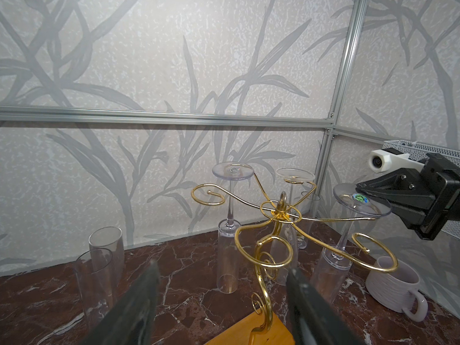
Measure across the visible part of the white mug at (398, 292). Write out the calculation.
Physical size: about 11.8 cm
Edge pixels: (389, 308), (412, 268)
Size in the image = sqrt((412 - 389)^2 + (308 - 268)^2) = 46 px
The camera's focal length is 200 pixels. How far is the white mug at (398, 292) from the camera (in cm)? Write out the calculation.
Depth = focal length * physical size / size in the image = 200 * 11.8 / 46 = 51.3 cm
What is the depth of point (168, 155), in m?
0.646
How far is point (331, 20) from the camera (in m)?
0.740
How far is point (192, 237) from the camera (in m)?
0.707
